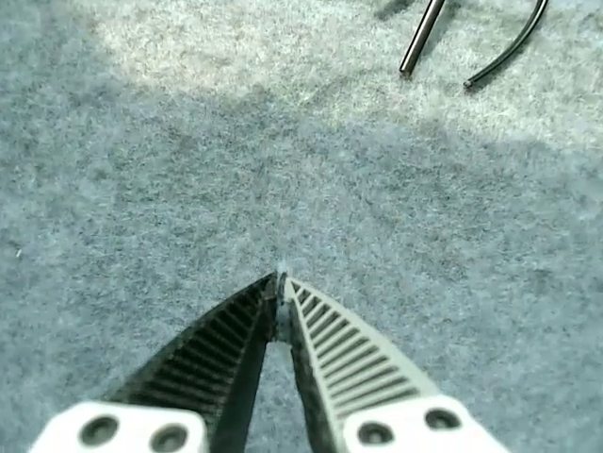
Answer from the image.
Work out how far the point at (272, 49) is from the camera's viewpoint.
A. 77.6 cm B. 36.2 cm C. 16.9 cm D. 7.9 cm
C
If I'm looking through this camera, how far away is the point at (128, 400)?
A. 15.5 cm B. 30.1 cm C. 58.3 cm D. 8.0 cm
D
What depth does the camera see the point at (121, 236) at?
A. 33.8 cm B. 73.0 cm C. 15.7 cm
C
What's the depth to the point at (575, 91)?
A. 5.5 cm B. 9.9 cm C. 17.7 cm D. 3.1 cm
C
What depth does the camera see the point at (411, 266) at?
A. 3.4 cm B. 7.4 cm C. 16.0 cm D. 1.6 cm
C
Estimate the distance from the camera to the point at (198, 77).
A. 25.0 cm B. 56.7 cm C. 37.7 cm D. 16.6 cm
D
In this picture, how far from the camera is the point at (154, 55)?
A. 16.7 cm B. 5.1 cm C. 9.3 cm
A
